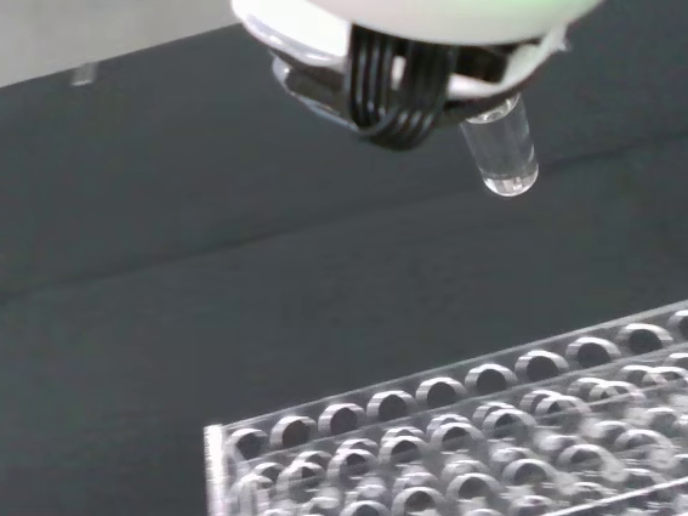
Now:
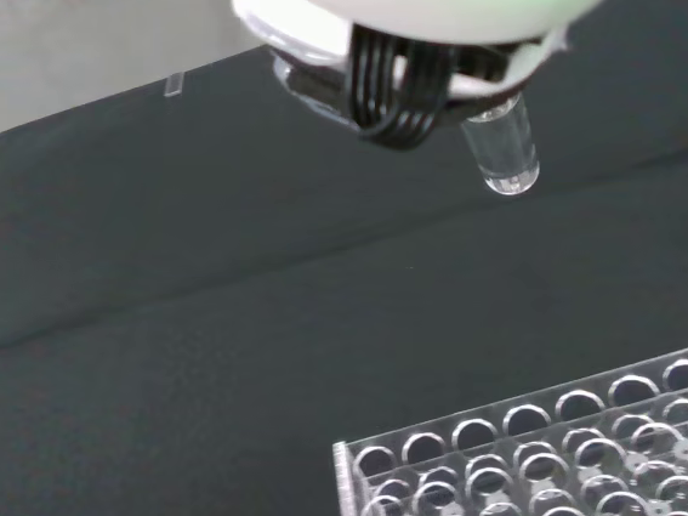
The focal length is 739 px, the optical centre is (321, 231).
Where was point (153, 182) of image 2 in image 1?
[56, 171]
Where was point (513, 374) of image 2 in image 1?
[392, 363]
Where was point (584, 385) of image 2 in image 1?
[446, 370]
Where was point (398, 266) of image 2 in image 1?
[292, 259]
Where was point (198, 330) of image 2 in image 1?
[90, 319]
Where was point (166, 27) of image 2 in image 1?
[85, 17]
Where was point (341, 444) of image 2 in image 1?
[214, 427]
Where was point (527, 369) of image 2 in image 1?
[404, 358]
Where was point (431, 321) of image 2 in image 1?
[319, 312]
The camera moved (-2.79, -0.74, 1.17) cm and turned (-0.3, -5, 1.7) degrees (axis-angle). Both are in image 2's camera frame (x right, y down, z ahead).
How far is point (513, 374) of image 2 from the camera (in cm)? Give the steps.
Match in image 1: (392, 363)
Lens distortion: small
With the camera's turn undone = (392, 363) rotated by (0.3, 5, -1.7) degrees = (462, 357)
Shift in x = 462 − 513 = -51 px
Pixels from centre = 462 − 321 = 141 px
Depth = (focal length × move right − pixels from centre × move ahead) / shift = (739 × (-2.79) − 141 × 1.17) / (-51) = (-2061.81 − 164.97) / (-51) = -2226.78 / (-51) = 43.7 cm
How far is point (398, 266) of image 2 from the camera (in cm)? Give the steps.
Match in image 1: (292, 259)
Lens distortion: small
With the camera's turn undone = (292, 259) rotated by (0.3, 5, -1.7) degrees = (357, 255)
Shift in x = 357 − 398 = -41 px
Pixels from centre = 357 − 321 = 36 px
Depth = (focal length × move right − pixels from centre × move ahead) / shift = (739 × (-2.79) − 36 × 1.17) / (-41) = (-2061.81 − 42.12) / (-41) = -2103.93 / (-41) = 51.3 cm
